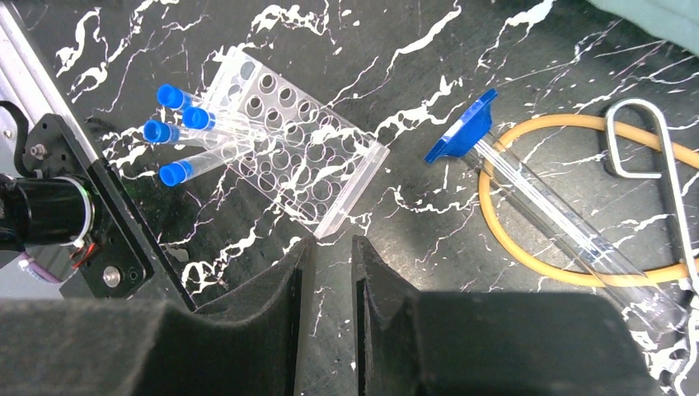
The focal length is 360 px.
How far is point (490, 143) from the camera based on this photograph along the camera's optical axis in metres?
0.237

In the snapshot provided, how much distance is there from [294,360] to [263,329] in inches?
1.84

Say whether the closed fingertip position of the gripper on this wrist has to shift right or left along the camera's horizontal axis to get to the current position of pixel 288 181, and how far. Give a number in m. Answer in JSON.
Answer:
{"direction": "left", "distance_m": 0.041}

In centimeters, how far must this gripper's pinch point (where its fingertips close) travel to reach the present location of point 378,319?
8.5

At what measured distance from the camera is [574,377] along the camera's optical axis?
0.029 meters

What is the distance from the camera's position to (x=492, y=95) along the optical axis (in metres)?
0.207

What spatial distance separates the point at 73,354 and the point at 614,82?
0.917 ft

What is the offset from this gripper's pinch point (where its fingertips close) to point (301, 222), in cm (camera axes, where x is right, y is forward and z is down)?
(-3.1, 13.4, -0.1)

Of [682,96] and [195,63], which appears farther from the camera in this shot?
[195,63]

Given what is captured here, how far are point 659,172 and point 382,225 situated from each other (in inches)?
6.86

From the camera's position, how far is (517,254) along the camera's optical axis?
0.235 m

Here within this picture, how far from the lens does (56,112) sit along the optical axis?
0.356 m

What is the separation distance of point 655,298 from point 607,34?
165 mm

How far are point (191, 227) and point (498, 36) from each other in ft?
0.932

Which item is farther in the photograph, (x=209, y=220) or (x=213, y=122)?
(x=209, y=220)

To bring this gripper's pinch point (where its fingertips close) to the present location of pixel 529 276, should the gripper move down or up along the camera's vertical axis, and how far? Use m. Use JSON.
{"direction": "down", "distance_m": 0.032}

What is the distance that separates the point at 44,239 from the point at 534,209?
0.388 meters

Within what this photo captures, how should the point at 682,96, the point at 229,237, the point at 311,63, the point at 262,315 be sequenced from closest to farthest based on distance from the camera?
the point at 262,315 → the point at 682,96 → the point at 311,63 → the point at 229,237

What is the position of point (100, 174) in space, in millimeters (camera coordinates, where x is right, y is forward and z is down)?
(-244, 345, -26)

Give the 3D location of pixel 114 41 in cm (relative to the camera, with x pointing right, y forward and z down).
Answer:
(-22.1, 33.1, -15.0)

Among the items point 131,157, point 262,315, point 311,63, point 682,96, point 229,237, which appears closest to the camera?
point 262,315

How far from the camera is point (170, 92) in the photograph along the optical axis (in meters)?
0.211

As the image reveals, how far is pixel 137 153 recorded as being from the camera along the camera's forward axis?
0.329 m

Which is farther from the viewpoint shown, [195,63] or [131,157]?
[131,157]

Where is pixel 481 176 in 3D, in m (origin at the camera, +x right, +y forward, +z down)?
(0.088, 0.239, -0.017)

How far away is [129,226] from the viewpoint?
33.7 cm

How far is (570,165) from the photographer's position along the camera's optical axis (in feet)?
0.746
